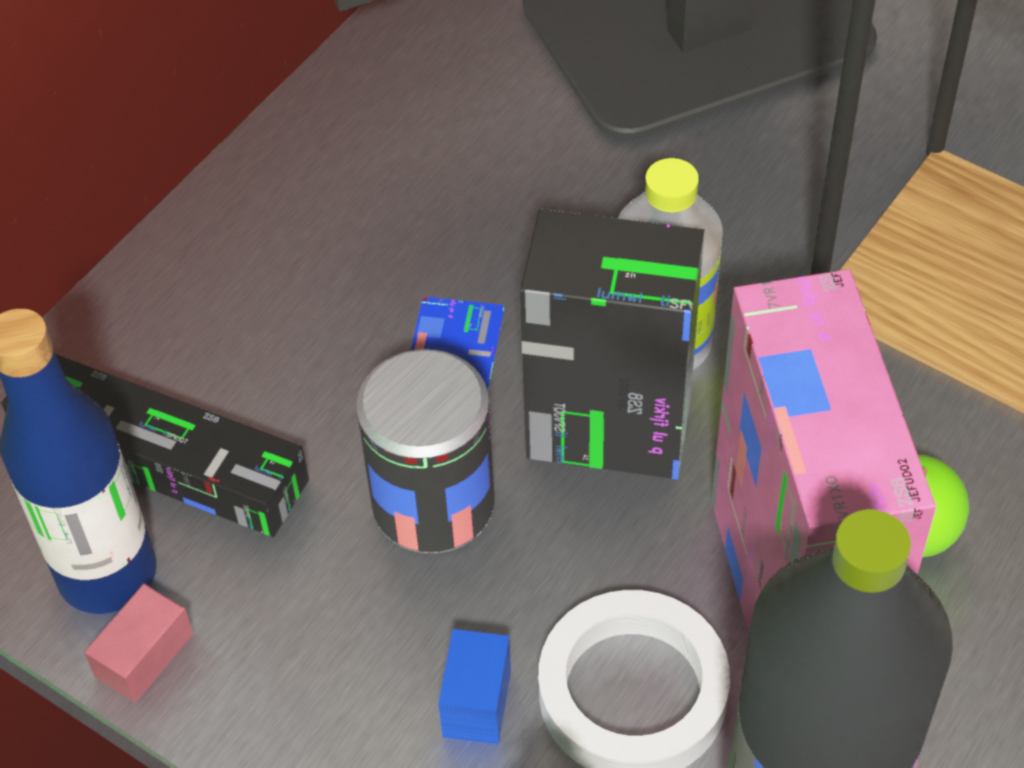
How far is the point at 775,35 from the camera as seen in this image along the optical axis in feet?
4.544

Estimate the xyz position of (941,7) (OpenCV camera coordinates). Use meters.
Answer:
(0.313, -0.274, 1.412)

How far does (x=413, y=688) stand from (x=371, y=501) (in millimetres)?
118

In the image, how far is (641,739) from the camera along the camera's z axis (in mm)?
1051

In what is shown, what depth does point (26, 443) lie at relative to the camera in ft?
3.306

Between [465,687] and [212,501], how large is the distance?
20.9 centimetres

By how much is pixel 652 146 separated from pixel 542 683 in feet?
1.415

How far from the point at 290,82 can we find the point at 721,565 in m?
0.492

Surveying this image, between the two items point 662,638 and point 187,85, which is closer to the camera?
point 662,638

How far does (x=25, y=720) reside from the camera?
5.750ft

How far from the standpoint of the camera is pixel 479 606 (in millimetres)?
1129

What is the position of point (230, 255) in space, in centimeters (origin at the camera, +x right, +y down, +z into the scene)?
(-18.7, -8.6, 129.1)

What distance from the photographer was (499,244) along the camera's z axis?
1.290 meters

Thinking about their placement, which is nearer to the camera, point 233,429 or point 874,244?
point 233,429

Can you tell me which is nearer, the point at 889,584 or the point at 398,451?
the point at 889,584

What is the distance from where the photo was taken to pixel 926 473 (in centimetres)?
109.9

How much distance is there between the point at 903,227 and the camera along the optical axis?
1.283 metres
